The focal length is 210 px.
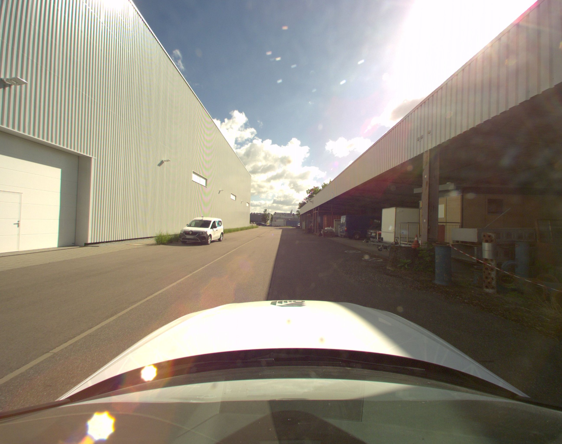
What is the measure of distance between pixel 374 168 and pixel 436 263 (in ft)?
22.1

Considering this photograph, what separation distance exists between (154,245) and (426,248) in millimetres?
13001

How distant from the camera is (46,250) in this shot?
892cm

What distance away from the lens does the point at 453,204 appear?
8.29 metres

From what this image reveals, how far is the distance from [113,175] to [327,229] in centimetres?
2069

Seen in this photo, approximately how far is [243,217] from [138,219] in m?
36.5

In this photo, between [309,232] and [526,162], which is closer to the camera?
[526,162]

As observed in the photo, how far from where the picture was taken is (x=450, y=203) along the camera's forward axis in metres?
8.42

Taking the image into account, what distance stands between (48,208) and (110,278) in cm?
703

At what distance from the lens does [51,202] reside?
30.5 ft

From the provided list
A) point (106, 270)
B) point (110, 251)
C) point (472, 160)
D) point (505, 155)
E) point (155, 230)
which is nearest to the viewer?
point (106, 270)

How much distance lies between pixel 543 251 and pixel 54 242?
669 inches

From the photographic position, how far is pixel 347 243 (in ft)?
51.9

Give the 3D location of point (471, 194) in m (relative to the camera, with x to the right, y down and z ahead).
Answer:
(6.98, -0.97, 7.85)

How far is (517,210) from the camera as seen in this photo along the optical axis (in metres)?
7.83

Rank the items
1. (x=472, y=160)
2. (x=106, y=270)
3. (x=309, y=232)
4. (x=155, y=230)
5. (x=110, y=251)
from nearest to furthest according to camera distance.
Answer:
(x=106, y=270)
(x=110, y=251)
(x=472, y=160)
(x=155, y=230)
(x=309, y=232)

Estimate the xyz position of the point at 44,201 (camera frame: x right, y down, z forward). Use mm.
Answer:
(-10344, -829, 9045)

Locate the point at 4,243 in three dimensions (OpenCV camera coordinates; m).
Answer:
(-10.37, 0.82, 7.78)

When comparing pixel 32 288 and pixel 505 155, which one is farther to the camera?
pixel 505 155

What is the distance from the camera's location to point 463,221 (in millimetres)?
7875

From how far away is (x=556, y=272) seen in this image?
14.4 feet

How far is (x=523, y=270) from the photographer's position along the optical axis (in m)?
4.89

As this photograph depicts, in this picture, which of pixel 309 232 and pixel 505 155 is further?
pixel 309 232
